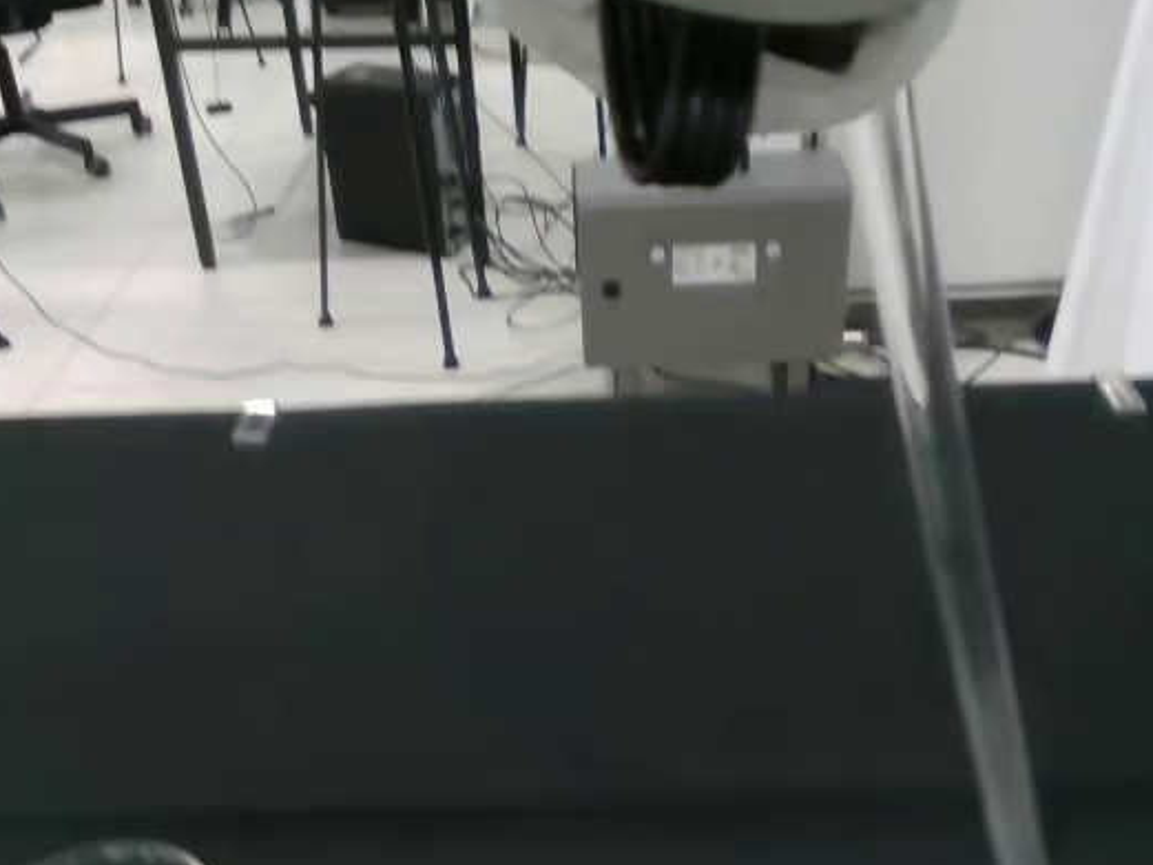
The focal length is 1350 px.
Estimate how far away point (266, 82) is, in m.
4.266
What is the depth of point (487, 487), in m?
0.712
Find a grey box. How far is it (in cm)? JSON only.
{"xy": [709, 266], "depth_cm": 220.4}
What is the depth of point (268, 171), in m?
3.528
